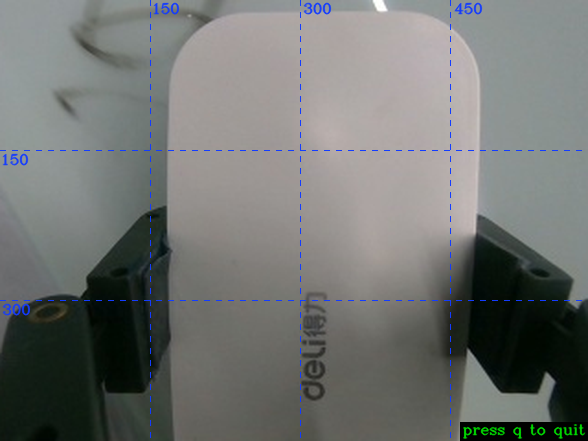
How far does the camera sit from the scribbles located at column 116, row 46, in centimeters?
Roughly 10.5 centimetres.

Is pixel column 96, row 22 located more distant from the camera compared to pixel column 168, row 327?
Yep.

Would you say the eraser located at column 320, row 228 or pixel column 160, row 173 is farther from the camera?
Pixel column 160, row 173.

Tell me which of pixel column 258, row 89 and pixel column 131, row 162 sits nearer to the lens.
Pixel column 258, row 89.

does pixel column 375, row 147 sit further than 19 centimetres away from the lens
Nope.

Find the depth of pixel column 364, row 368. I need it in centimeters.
Roughly 8.1 centimetres.

